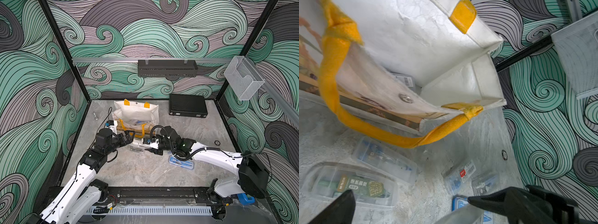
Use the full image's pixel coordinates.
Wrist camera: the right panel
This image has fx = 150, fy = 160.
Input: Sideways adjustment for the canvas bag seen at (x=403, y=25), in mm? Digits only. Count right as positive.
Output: -42
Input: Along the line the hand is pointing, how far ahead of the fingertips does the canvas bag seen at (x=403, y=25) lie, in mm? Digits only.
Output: 208
